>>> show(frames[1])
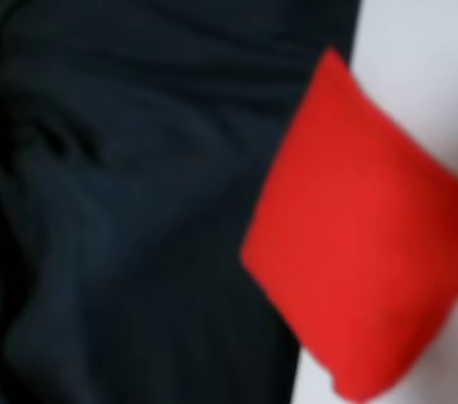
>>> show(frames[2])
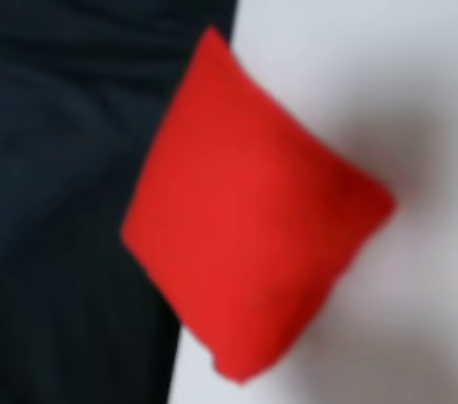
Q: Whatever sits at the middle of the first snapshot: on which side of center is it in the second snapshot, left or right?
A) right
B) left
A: B)
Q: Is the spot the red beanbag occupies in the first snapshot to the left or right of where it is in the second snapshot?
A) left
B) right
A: B)
